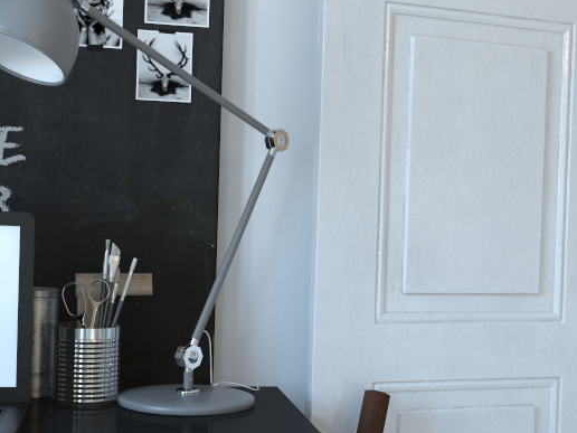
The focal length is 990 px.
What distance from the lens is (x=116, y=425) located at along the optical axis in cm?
148

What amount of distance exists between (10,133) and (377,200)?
69 cm

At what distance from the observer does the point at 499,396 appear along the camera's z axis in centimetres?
196

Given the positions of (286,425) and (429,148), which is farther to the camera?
(429,148)

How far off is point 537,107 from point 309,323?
63 centimetres

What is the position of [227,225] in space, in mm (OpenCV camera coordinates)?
(-121, 18, 1975)

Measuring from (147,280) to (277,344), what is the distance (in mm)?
353

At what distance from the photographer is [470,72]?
6.31ft

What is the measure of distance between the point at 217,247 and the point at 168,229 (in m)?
0.12

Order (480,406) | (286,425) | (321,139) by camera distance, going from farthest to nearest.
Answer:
(480,406) > (321,139) > (286,425)

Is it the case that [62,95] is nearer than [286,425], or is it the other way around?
[286,425]

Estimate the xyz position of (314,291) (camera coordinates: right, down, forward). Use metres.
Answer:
(0.05, 0.14, 1.83)

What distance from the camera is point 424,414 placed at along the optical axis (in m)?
1.90

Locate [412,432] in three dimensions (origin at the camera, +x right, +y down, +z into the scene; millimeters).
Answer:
(238, 415, 1890)

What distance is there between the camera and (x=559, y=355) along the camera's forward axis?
78.7 inches

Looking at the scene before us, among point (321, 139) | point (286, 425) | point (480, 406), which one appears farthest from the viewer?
point (480, 406)

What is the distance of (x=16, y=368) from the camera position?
153 cm

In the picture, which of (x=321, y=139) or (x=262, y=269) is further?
(x=262, y=269)

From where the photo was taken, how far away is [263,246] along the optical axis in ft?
6.52

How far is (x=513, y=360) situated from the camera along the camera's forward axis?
1.96 meters

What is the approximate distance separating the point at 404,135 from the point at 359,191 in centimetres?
14

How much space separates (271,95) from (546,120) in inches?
21.9

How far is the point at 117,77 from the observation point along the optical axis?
188 centimetres
